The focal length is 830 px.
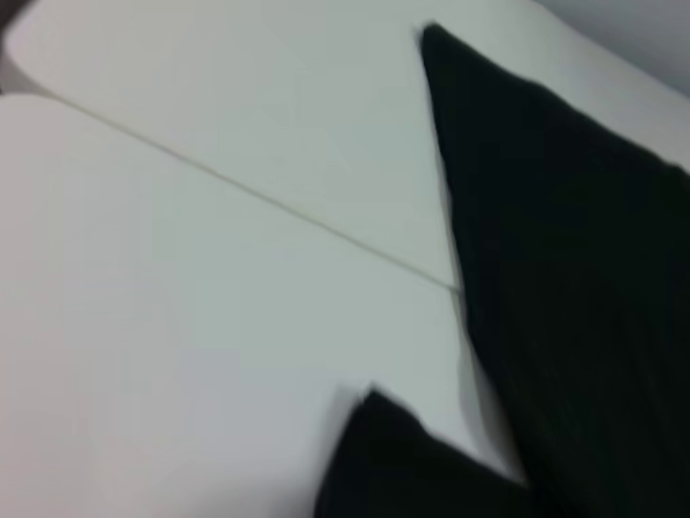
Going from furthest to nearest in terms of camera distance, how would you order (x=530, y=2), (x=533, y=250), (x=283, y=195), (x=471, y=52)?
(x=530, y=2)
(x=471, y=52)
(x=533, y=250)
(x=283, y=195)

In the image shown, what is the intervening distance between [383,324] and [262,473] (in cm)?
10.5

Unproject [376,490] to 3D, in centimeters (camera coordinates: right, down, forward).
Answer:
(1.1, 7.7, 28.0)

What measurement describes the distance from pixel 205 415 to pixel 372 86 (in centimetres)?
30.4

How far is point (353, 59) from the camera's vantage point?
530mm

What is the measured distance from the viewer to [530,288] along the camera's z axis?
0.43m

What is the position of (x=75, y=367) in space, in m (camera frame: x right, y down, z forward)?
(-0.081, 0.033, 0.248)

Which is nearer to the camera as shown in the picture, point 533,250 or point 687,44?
point 533,250

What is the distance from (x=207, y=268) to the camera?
313 millimetres

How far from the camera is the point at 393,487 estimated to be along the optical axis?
0.935 ft

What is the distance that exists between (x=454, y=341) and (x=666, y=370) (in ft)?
0.48

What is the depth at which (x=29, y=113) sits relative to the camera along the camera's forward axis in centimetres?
32.2

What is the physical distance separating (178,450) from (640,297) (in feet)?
1.09

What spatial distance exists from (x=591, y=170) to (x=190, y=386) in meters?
0.41

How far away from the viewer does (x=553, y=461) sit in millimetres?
338

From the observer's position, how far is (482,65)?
2.060 feet

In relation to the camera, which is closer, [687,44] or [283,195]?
[283,195]

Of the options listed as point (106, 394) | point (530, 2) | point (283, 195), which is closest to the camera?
point (106, 394)

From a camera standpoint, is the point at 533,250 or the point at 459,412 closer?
the point at 459,412

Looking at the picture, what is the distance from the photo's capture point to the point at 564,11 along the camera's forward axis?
2.899 ft

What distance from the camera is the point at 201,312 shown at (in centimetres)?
29.4

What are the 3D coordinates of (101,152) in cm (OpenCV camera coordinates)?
(-9.7, -4.2, 32.8)

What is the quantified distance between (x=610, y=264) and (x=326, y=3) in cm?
26.1
